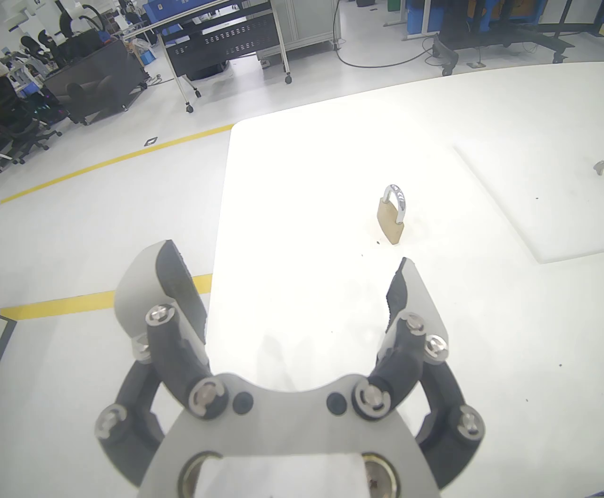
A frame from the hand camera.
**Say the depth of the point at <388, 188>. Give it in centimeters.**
23.3 cm.

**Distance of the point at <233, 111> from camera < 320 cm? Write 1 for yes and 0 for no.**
1

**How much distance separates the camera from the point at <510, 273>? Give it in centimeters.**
21.3 cm.

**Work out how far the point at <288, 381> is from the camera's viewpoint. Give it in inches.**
8.2 in.

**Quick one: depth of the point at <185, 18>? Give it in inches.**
64.2 in.

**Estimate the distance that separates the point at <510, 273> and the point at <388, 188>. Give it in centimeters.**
14.8 cm.

